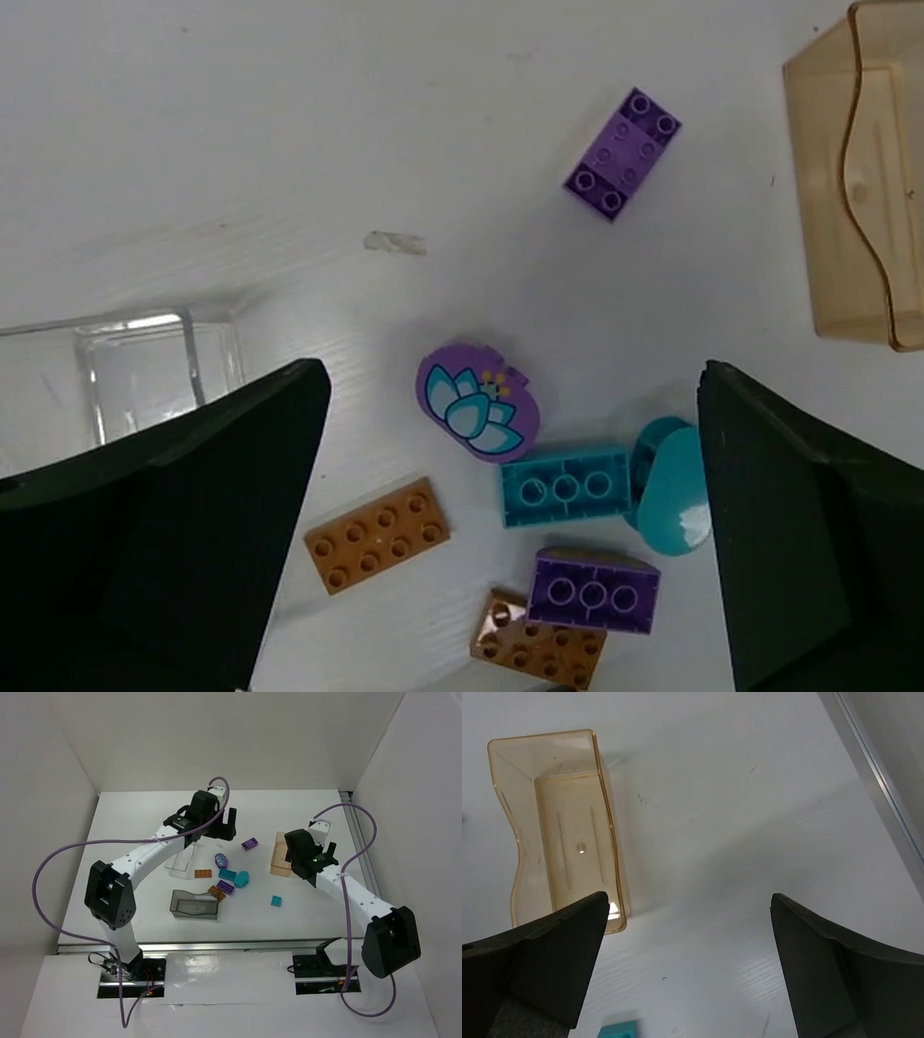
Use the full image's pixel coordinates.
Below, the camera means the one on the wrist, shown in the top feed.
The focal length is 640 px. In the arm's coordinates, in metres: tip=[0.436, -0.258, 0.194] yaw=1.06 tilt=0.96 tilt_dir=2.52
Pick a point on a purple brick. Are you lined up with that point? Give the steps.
Purple brick: at (623, 152)
Where the gripper would land if lowered vertically: (460, 362)
Gap right in the image ≈ 0.078 m
Gap up in the image ≈ 0.103 m
Image right, in the arm's axes = (cos(yaw), sin(yaw)) = (cos(1.06), sin(1.06)) = (0.489, 0.872)
Image up, in the arm's axes = (-sin(yaw), cos(yaw)) = (-0.872, 0.489)
Move = gap right × image right + gap up × image up = 0.078 × (0.489, 0.872) + 0.103 × (-0.872, 0.489) = (-0.052, 0.118) m
Target = tip + move = (0.436, -0.258) + (-0.052, 0.118) = (0.384, -0.140) m
Distance to move = √((-0.052)² + 0.118²) = 0.129 m
Lined up (within 0.02 m)? 0.129 ≥ 0.02, so no
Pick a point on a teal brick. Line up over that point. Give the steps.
Teal brick: at (565, 487)
Where the gripper would land if lowered vertically: (460, 362)
Gap right in the image ≈ 0.052 m
Gap up in the image ≈ -0.060 m
Image right, in the arm's axes = (cos(yaw), sin(yaw)) = (cos(1.06), sin(1.06)) = (0.489, 0.872)
Image up, in the arm's axes = (-sin(yaw), cos(yaw)) = (-0.872, 0.489)
Move = gap right × image right + gap up × image up = 0.052 × (0.489, 0.872) + (-0.060) × (-0.872, 0.489) = (0.078, 0.016) m
Target = tip + move = (0.436, -0.258) + (0.078, 0.016) = (0.514, -0.242) m
Distance to move = √(0.078² + 0.016²) = 0.080 m
Already lined up (within 0.02 m)? 0.080 ≥ 0.02, so no
